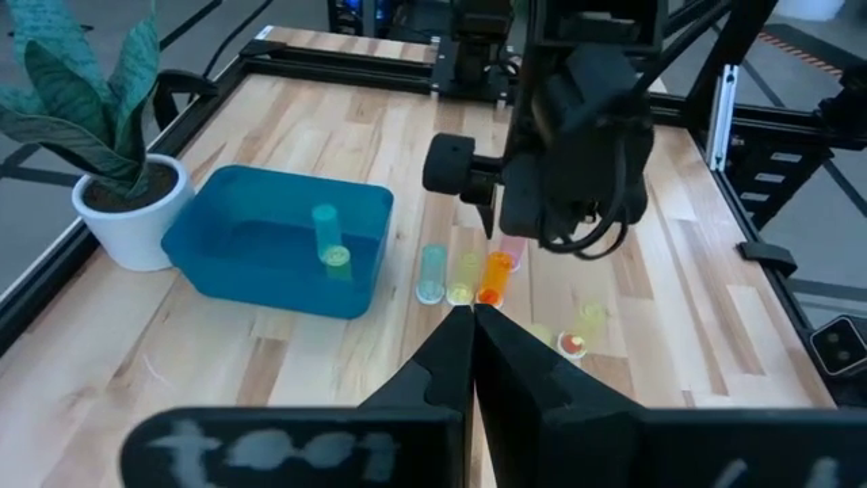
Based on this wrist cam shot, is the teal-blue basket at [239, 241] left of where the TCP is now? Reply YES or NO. YES
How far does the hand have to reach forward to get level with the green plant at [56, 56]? 25.4 cm
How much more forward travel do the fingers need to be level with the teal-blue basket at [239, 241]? 33.6 cm
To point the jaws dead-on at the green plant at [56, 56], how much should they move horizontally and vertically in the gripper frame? left 29.3 cm, then up 7.9 cm
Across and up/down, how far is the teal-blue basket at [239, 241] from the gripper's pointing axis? left 21.8 cm, then down 9.5 cm
